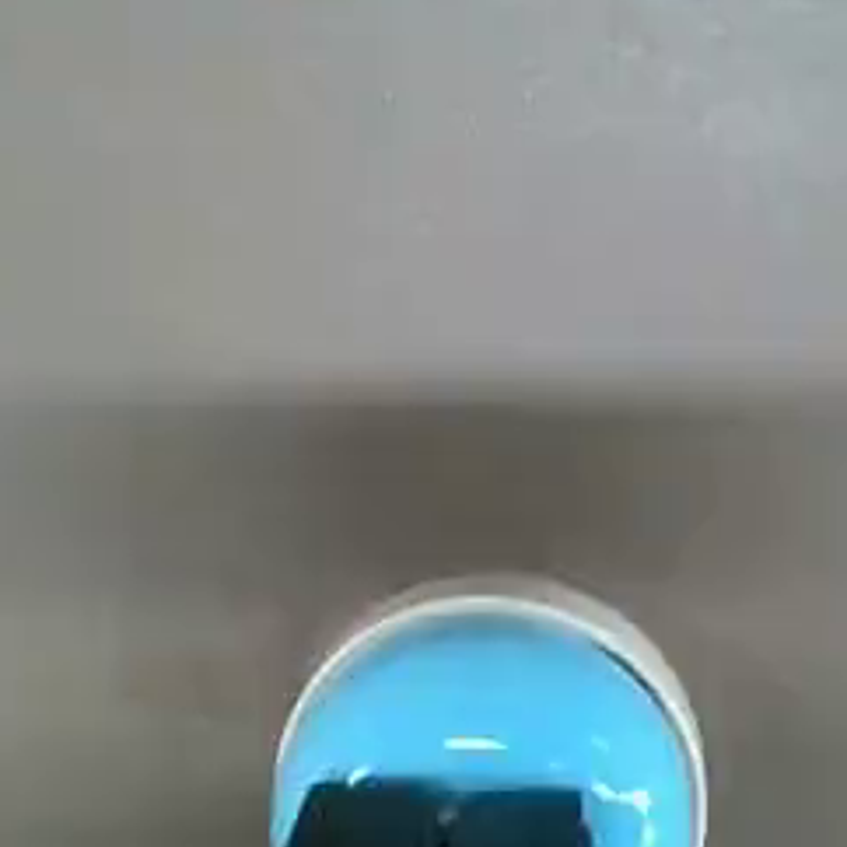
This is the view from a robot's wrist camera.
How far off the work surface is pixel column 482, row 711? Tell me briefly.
Its height is 2.9 cm.
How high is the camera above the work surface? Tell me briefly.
It's 19.5 cm up.
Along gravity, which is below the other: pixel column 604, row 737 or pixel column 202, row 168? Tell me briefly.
Pixel column 202, row 168 is lower.
